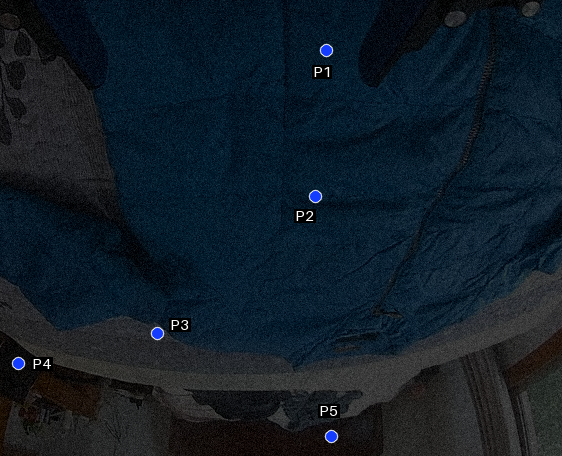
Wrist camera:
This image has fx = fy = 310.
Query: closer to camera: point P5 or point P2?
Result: point P2
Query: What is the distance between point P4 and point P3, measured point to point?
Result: 1566 mm
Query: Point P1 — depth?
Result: 126 mm
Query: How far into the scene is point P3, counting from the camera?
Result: 354 mm
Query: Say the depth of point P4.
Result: 1114 mm
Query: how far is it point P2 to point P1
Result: 93 mm
